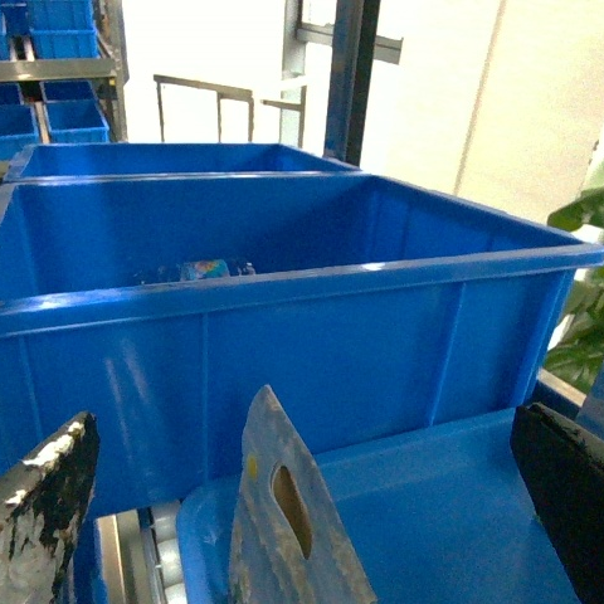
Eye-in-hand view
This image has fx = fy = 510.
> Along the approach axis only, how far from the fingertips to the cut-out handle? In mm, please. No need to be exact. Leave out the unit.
75
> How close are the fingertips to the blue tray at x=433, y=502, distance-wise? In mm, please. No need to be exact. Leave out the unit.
332
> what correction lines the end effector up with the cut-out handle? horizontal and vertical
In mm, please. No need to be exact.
left: 2 and down: 106
